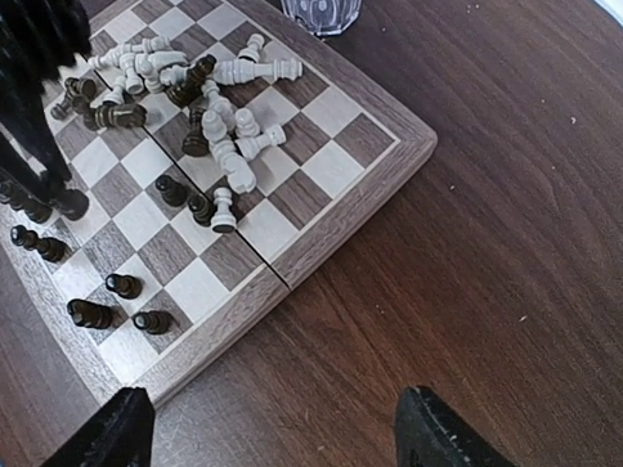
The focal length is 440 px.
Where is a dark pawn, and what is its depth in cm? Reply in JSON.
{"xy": [152, 322], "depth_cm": 23.8}
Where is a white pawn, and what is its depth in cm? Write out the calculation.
Pixel: (224, 223)
Edge pixels: (223, 187), (223, 232)
Size in pixels = 232 − 187 = 45 px
Physical size ≈ 2.9 cm
Depth = focal length × physical size / size in pixels = 440 × 2.9 / 45 = 28.4 cm
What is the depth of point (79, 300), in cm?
23.4
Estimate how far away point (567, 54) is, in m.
0.326
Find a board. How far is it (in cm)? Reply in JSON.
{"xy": [355, 146], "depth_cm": 28.6}
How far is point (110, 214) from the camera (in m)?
0.285
